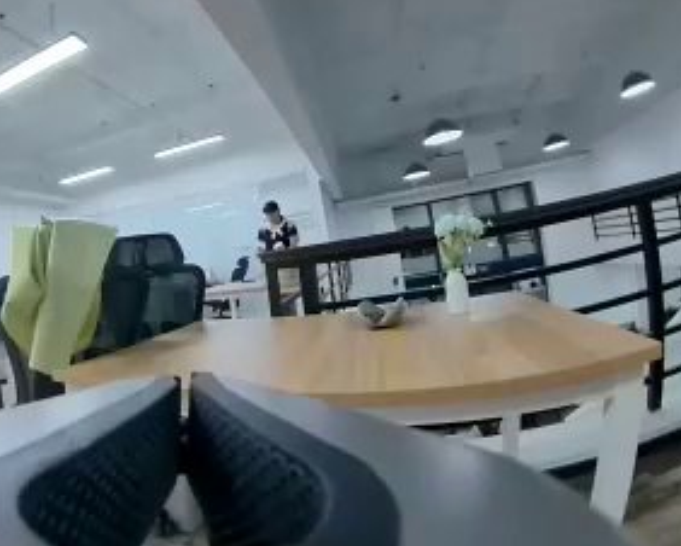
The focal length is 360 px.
Relative to the camera, the vase located at (452, 279) sits at a depth of 1.17 m.
Measured from the camera, pixel (423, 298) sits behind pixel (105, 353) by 0.47 m.
Taking depth into account, pixel (240, 167) and the vase located at (452, 279) are 5.42 m apart.
The vector from pixel (423, 298) to pixel (167, 225) has a length of 5.21 m.
In camera coordinates, pixel (240, 167) has a depth of 5.88 m.
The depth of pixel (312, 279) is 1.54 m.
